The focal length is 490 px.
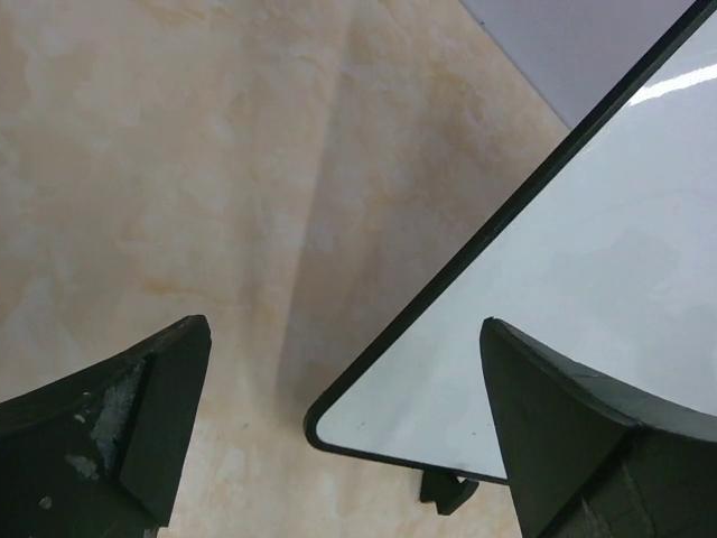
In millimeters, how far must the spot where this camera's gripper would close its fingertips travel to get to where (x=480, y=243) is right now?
76

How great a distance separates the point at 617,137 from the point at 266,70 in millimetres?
179

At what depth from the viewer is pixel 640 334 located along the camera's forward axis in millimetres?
284

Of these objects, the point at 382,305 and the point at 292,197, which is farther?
the point at 382,305

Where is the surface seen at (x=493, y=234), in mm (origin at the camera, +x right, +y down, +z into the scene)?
(53, -13, 193)

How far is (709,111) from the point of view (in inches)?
7.60

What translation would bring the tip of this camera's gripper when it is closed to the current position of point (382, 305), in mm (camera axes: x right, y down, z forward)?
(21, 4, 164)

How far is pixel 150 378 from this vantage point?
0.344 ft

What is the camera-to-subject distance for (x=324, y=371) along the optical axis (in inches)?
10.77

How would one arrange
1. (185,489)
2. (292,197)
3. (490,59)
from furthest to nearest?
(490,59) → (292,197) → (185,489)

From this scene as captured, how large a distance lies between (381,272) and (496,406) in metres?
0.185

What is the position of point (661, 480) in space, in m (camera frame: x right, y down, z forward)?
(0.040, 0.028, 0.065)

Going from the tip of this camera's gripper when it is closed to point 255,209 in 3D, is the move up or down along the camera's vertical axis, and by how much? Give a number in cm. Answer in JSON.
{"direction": "up", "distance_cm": 5.1}

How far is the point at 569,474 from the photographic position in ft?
0.299

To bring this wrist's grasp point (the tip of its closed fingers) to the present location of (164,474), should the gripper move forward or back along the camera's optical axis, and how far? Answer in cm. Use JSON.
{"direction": "back", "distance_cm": 3.5}

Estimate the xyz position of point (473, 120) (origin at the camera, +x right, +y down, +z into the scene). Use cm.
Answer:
(9.7, -12.6, 41.4)

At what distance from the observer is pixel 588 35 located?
0.467 m

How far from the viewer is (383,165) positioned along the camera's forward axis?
32.6cm

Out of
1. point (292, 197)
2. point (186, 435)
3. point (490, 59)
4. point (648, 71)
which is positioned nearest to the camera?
point (186, 435)

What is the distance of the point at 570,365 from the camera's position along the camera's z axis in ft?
0.350

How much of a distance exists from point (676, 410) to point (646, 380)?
28.2 cm

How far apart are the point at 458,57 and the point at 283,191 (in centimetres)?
23.2

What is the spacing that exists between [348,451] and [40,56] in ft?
0.743

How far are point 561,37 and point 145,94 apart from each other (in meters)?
0.418

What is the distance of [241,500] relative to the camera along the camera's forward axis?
0.230m

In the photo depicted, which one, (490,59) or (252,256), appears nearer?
(252,256)

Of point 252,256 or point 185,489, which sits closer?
point 185,489
